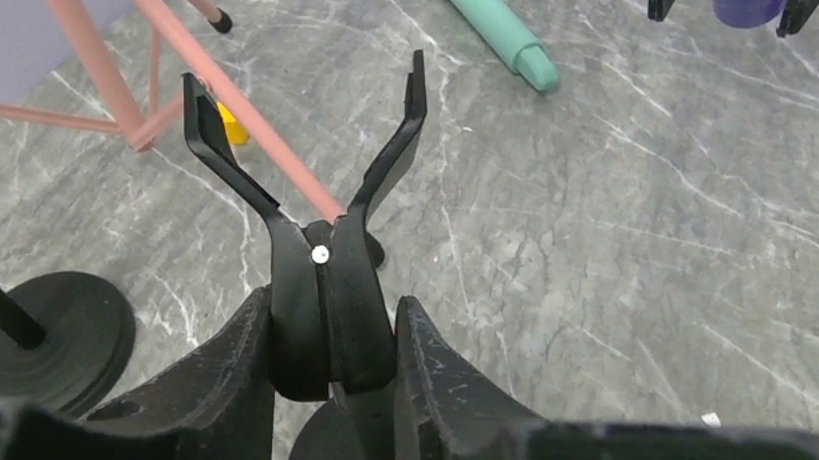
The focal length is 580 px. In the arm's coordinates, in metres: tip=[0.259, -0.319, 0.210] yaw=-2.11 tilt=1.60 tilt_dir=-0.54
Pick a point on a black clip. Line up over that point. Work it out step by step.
Black clip: at (331, 327)
Spot straight below the gripper: (343, 306)
Offset right in the image: about 0.001 m
Offset up in the image: about -0.017 m
Image right, in the arm's axes = (cos(yaw), sin(yaw)) = (cos(-2.11), sin(-2.11)) = (-0.513, -0.858)
Image up, in the arm's axes = (-sin(yaw), cos(yaw)) = (0.858, -0.513)
Move = offset right * image right + offset up * image up = 0.001 * (-0.513, -0.858) + (-0.017) * (0.858, -0.513) = (-0.015, 0.008) m
New position = tip + move = (0.259, -0.319) + (-0.015, 0.008) = (0.244, -0.311) m
Length of the move = sqrt((-0.015)^2 + 0.008^2) = 0.017 m
Already lined up (within 0.02 m)? 0.017 < 0.02, so yes
